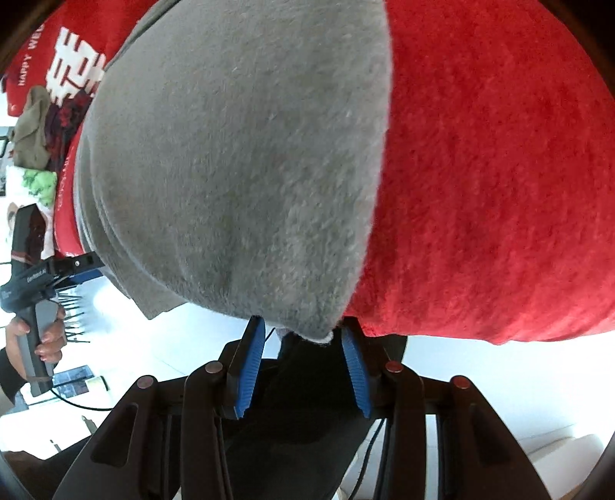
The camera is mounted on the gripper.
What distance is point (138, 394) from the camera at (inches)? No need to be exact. 2
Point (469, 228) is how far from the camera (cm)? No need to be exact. 7
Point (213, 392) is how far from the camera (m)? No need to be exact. 0.06
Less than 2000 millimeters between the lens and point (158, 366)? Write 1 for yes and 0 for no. 1
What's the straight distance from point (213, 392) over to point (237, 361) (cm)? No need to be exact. 2
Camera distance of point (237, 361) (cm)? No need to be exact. 8
